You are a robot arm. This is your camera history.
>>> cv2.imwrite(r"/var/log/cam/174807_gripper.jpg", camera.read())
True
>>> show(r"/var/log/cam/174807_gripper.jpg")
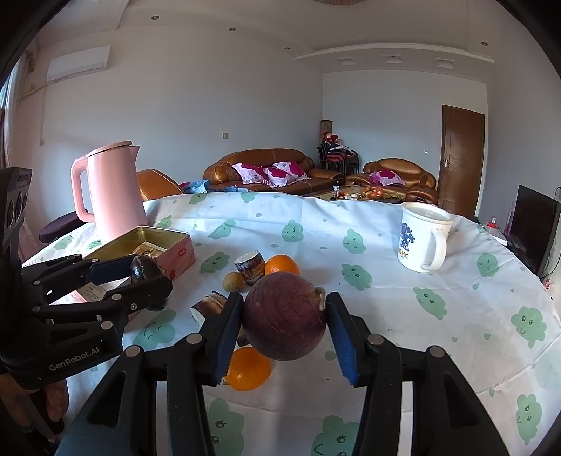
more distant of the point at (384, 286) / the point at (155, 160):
the point at (155, 160)
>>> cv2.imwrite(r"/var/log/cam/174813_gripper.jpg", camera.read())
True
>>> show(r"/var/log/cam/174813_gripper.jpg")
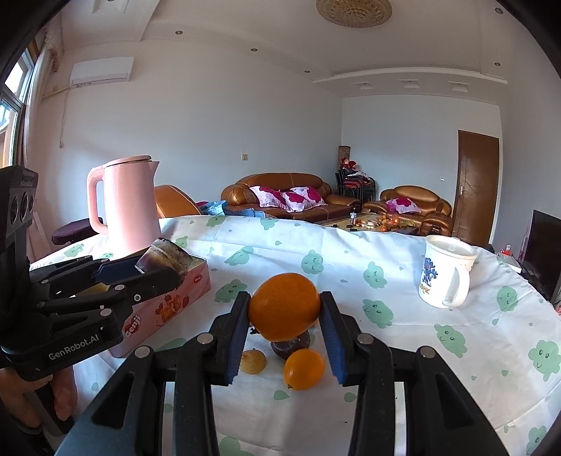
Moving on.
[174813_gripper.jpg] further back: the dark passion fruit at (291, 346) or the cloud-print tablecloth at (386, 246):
the cloud-print tablecloth
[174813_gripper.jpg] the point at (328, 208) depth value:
3019 mm
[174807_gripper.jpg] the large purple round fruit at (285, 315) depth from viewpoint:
97 mm
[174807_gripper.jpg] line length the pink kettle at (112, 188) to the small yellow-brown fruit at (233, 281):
359 mm
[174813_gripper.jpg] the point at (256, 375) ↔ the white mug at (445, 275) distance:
284 mm
